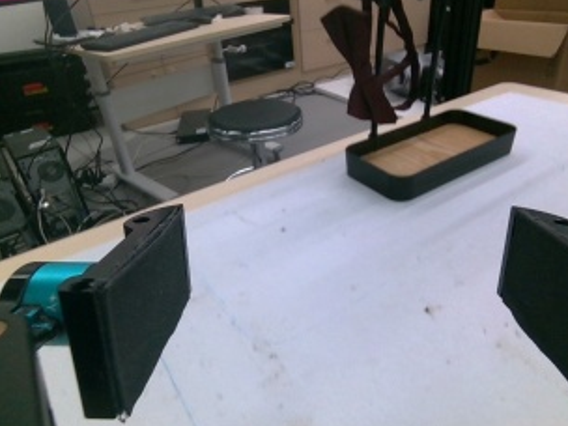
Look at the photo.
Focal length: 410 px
> The point at 509,64 is further than the point at 266,290 by how much?
(A) 0.83m (B) 1.56m
(B)
> what depth is the point at 96,215 at
(A) 2.32m (B) 1.64m
(B)
> What distance is the point at 385,223 from the camera at?
(A) 0.38m (B) 0.58m
(A)
